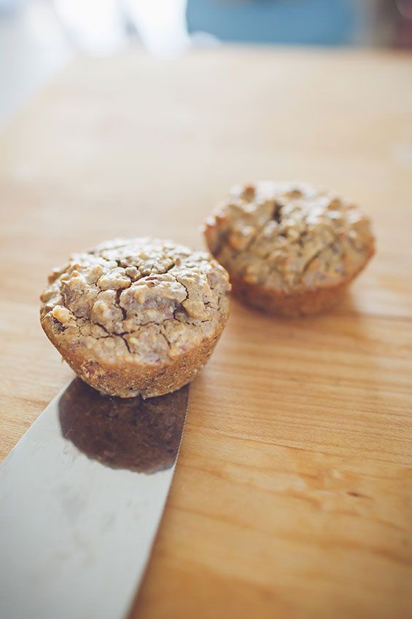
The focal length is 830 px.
Of the surface at (409, 479) and the surface at (341, 229), the one in front from the camera's view is the surface at (409, 479).
The camera sees the second muffin at (289, 246) at a depth of 34cm.
The scene depth at the surface at (294, 338) is 35cm.
